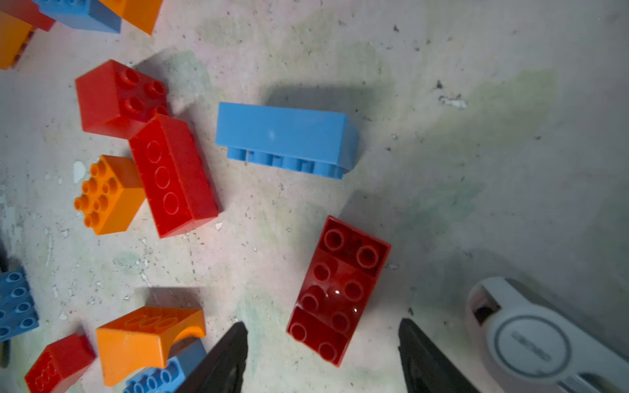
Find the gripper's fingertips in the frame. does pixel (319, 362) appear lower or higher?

Pixel (319, 362) is lower in the frame.

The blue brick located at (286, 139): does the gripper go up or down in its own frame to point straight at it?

It's up.

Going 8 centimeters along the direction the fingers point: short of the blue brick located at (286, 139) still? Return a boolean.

False

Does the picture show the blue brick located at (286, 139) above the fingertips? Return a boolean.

True.

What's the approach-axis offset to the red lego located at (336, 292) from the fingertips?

Approx. 1.5 centimeters.

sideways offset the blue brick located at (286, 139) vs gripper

That's 1.5 centimeters left.

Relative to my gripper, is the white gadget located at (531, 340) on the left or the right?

Right.

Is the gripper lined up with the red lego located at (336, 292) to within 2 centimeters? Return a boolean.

True

